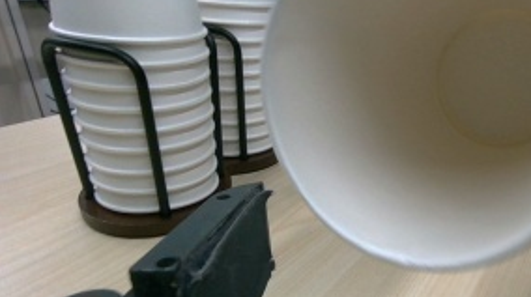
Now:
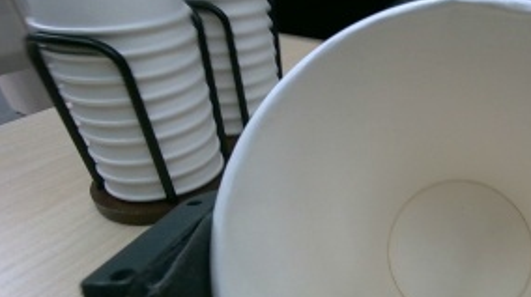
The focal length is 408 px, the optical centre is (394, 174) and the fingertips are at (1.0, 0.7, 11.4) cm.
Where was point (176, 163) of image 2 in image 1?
[175, 177]
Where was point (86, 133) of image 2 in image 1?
[88, 140]
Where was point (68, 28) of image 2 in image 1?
[89, 35]
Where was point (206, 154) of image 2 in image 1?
[204, 171]
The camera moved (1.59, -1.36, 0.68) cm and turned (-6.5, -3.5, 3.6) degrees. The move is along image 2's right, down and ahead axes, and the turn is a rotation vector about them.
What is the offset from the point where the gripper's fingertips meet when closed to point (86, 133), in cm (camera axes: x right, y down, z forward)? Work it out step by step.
In image 1: (88, 140)
Lens distortion: small
Corrected for the turn = (88, 140) rotated by (6.5, 3.5, -3.6) degrees = (119, 113)
Parallax in x = 119 - 86 = 33 px
Pixels from centre = 119 - 394 = -275 px
Depth = (focal length · move right - pixels from centre · move ahead) / parallax = (408 · 1.59 - (-275) · 0.68) / 33 = (648.72 - (-187)) / 33 = 835.72 / 33 = 25.3 cm
Right of the camera ≈ -19.3 cm
Down from the camera ≈ -2.6 cm
From the fingertips = (right, down, depth) - fingertips = (-19.3, -2.6, 25.3) - (1.0, 0.7, 11.4) = (-20.3, -3.3, 13.9) cm
Between the fingers? no
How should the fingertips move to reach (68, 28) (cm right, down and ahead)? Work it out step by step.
In image 1: (89, 35)
Lens distortion: small
Corrected for the turn = (89, 35) rotated by (6.5, 3.5, -3.6) degrees = (105, 8)
Parallax in x = 105 - 68 = 37 px
Pixels from centre = 105 - 394 = -289 px
Depth = (focal length · move right - pixels from centre · move ahead) / parallax = (408 · 1.59 - (-289) · 0.68) / 37 = (648.72 - (-196.52)) / 37 = 845.24 / 37 = 22.8 cm
Right of the camera ≈ -18.5 cm
Down from the camera ≈ -8.3 cm
From the fingertips = (right, down, depth) - fingertips = (-18.5, -8.3, 22.8) - (1.0, 0.7, 11.4) = (-19.5, -9.0, 11.4) cm
Between the fingers? no
